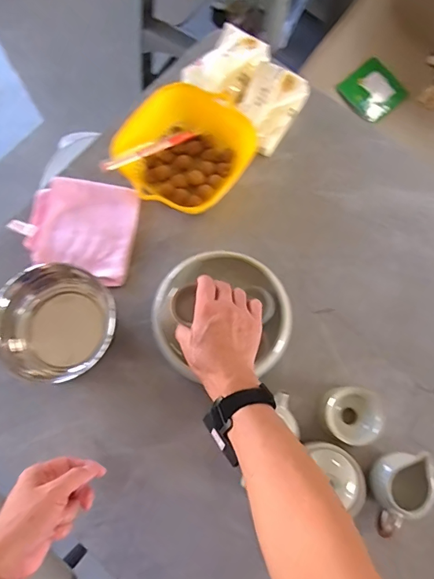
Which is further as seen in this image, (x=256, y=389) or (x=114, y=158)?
(x=114, y=158)

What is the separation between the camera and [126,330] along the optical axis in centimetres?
64.4

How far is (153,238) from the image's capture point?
700 millimetres

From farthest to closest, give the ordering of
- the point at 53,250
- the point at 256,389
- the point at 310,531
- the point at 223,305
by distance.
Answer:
the point at 53,250, the point at 223,305, the point at 256,389, the point at 310,531

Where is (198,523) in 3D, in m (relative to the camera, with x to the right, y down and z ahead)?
(-0.027, 0.332, 0.612)

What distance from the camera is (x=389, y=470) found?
0.560 meters

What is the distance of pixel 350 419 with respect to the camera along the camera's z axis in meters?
0.609

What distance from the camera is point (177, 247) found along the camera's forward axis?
27.89 inches

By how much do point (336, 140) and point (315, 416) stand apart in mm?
453

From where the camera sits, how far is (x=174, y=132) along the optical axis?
0.712 metres

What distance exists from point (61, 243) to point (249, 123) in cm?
35.1

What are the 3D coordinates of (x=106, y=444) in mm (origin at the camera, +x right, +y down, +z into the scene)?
(-160, 224, 625)

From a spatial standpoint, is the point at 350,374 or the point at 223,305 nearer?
the point at 223,305

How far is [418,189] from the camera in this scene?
0.714 meters

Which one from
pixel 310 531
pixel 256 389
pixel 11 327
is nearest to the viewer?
pixel 310 531

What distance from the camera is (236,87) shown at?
2.401 feet

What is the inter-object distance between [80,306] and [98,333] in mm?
51

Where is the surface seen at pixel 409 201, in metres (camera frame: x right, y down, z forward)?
(0.319, -0.145, 0.712)

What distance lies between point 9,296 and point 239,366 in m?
0.337

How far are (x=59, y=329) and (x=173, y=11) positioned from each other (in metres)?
1.117

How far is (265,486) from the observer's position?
38.4 cm

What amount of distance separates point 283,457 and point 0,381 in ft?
1.396

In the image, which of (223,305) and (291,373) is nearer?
(223,305)
